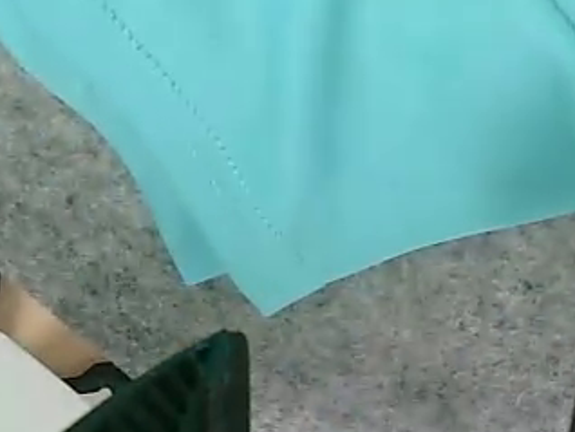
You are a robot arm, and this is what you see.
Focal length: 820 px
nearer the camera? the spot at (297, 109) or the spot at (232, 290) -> the spot at (297, 109)
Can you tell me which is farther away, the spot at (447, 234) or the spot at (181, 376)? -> the spot at (447, 234)
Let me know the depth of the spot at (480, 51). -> 6.9 in
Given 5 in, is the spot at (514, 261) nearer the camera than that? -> no
